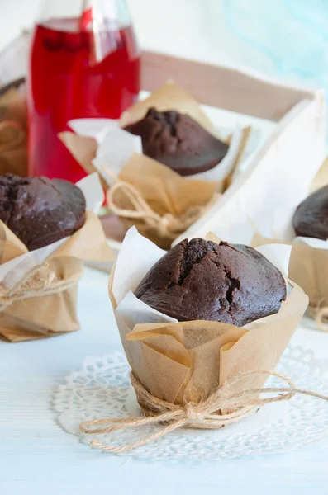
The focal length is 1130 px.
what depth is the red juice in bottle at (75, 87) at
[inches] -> That's 30.5 in.
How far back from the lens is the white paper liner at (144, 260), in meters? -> 0.563 m or so.
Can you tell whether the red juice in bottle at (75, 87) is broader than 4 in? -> no
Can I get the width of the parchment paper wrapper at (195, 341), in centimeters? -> About 8.0 cm.
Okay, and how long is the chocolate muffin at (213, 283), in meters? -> Looks like 0.068 m.
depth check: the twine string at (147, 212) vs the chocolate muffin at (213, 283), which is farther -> The twine string is the farther one.
